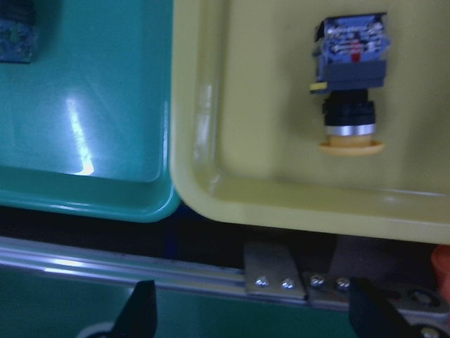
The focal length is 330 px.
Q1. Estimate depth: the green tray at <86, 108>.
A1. Approximately 22.1 centimetres.

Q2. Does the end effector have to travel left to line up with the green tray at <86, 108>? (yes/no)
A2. Yes.

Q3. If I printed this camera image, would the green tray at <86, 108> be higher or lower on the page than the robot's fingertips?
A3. Higher.

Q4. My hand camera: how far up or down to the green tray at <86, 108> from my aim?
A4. Up 9.1 centimetres.

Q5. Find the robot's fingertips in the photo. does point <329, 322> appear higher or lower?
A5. Lower.

